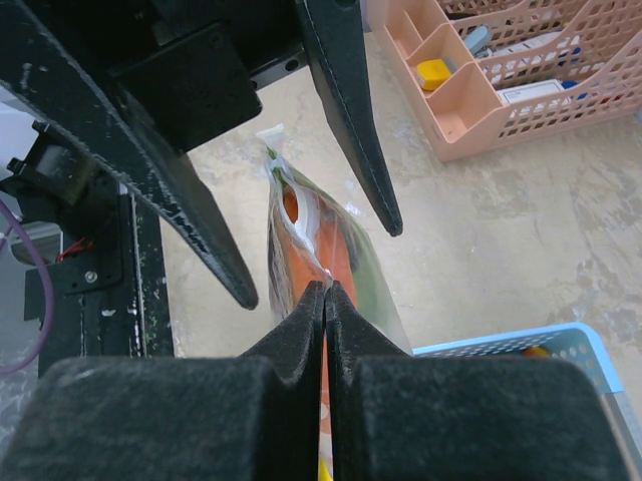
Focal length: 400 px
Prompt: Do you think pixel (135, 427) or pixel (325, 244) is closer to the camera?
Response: Pixel (135, 427)

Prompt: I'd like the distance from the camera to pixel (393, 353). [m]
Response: 0.081 m

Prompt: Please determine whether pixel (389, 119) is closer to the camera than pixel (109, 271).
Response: No

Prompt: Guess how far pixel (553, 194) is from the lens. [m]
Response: 0.523 m

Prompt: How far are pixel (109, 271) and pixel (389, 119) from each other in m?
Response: 0.432 m

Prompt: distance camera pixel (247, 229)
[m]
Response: 0.510 m

